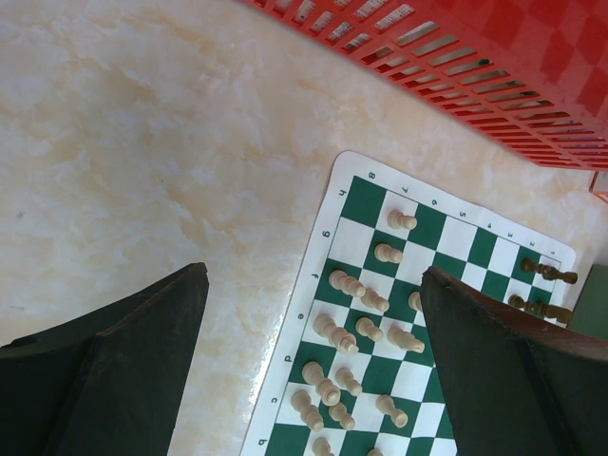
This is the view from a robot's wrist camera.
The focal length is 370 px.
Prompt: How far off is the surface at (563,43) from whoever took this picture, in cm? Digits only.
Response: 21.2

Prompt: Of the two, the surface at (199,248) and the surface at (85,443), which is closest to the camera?
Response: surface at (85,443)

Prompt: So how far is the surface at (462,141) from the surface at (144,238), in cm? Digits only.
Response: 29.9

Prompt: Which is closer to where the photo was taken from, the surface at (462,141) or the surface at (144,238)?
Response: surface at (144,238)

Prompt: what is distance of the surface at (313,427) to the camera
Report lengths in cm. Digits only.
Response: 29.5

